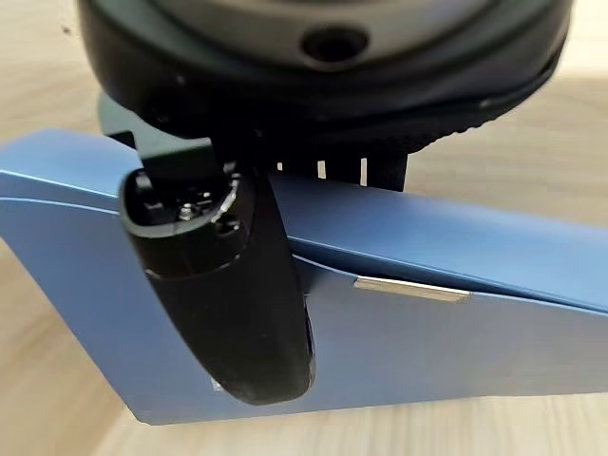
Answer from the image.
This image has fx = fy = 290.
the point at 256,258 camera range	6.6 cm
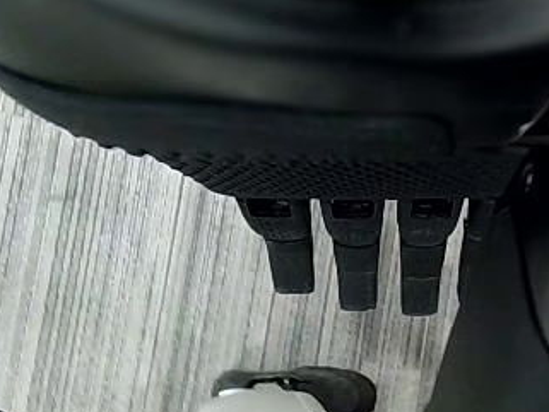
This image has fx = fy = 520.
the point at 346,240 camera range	16.3 cm
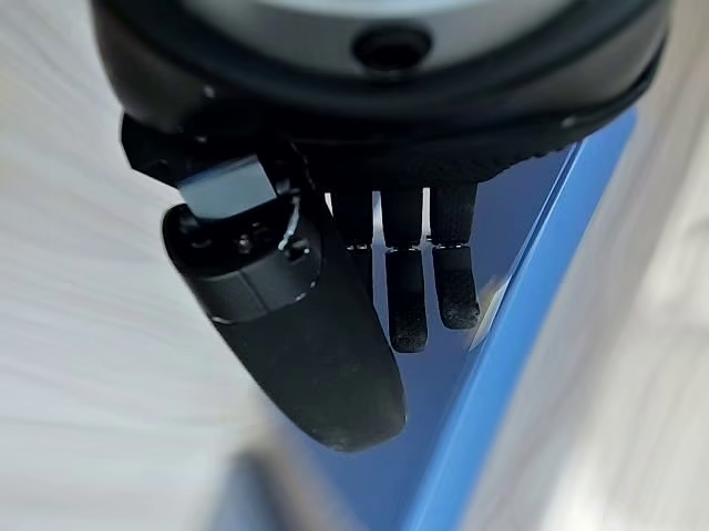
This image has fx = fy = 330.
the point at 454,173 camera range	7.1 cm
